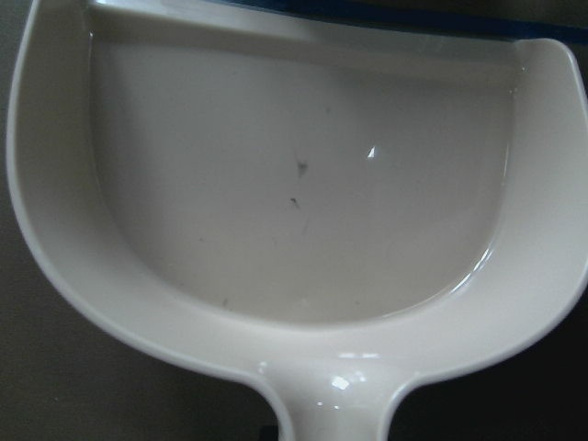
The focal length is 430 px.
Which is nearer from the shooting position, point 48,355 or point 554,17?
point 48,355

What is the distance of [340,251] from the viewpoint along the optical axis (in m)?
0.202

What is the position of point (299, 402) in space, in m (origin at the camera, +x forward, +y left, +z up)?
(0.133, -0.001, -0.056)

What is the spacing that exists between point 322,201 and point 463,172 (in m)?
0.075

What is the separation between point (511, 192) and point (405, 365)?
0.377 feet

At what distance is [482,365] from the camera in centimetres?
15.3

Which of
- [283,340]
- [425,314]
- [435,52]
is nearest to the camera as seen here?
[283,340]

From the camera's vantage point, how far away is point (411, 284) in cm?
20.5

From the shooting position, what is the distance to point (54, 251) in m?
0.154

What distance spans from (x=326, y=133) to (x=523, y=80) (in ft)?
0.366

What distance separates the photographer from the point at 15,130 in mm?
166

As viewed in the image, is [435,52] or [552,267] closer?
[552,267]

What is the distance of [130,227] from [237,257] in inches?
1.93

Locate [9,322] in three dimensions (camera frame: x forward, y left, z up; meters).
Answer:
(0.184, 0.123, -0.043)

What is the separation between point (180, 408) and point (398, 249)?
12.3cm

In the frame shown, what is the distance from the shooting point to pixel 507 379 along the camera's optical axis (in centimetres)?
20.5

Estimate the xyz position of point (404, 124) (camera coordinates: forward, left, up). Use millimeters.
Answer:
(215, -55, 50)

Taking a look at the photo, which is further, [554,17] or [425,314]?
[554,17]

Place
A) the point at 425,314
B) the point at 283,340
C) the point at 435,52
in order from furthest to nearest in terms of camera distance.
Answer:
1. the point at 435,52
2. the point at 425,314
3. the point at 283,340

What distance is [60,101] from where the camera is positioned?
183 millimetres

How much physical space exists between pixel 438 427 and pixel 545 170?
0.130 meters

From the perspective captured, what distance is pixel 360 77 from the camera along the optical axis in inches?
8.49

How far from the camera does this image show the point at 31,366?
0.601 feet
